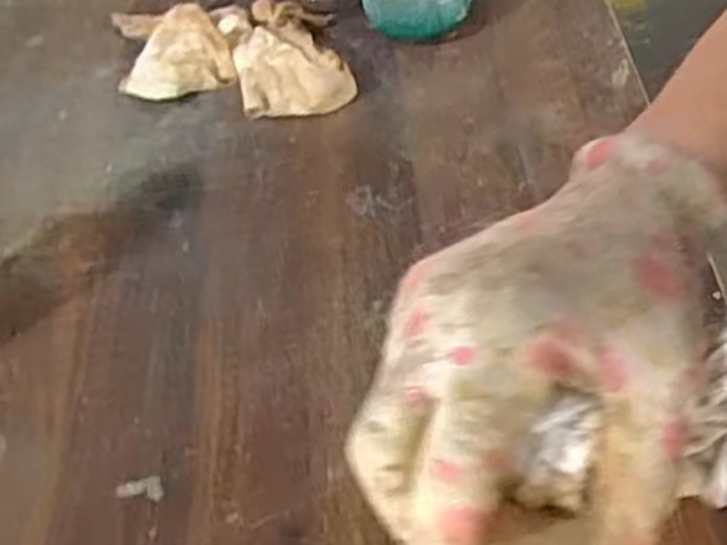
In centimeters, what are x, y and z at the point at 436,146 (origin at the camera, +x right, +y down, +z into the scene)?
(4.9, -8.4, 60.5)

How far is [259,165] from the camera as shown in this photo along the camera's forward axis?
624mm

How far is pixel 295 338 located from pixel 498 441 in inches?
12.86

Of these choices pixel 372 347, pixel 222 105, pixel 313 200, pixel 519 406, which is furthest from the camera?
pixel 222 105

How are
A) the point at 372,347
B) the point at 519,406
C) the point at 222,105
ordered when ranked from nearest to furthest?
the point at 519,406 → the point at 372,347 → the point at 222,105

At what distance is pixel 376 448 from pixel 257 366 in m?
0.298

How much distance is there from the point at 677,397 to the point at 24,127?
0.578 metres

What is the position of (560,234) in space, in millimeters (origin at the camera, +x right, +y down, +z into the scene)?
(54, -11, 247)

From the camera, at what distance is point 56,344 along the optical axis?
0.565m

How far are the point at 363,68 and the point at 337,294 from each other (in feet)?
0.627

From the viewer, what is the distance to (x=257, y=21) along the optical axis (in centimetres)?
66.8

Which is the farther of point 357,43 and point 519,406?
point 357,43

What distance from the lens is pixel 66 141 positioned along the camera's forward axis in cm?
67.7

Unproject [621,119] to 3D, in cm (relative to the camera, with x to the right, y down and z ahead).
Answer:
(17.5, -10.3, 59.9)

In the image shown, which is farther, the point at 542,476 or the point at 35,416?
the point at 35,416

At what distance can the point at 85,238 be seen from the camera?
2.008 ft

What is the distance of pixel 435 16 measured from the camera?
24.97 inches

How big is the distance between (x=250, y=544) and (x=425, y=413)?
0.861ft

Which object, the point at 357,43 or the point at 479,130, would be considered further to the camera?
the point at 357,43

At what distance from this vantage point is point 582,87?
608mm

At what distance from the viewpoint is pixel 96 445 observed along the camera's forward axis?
1.708 feet

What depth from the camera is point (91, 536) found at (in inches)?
19.27

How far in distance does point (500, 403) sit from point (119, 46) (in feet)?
1.899
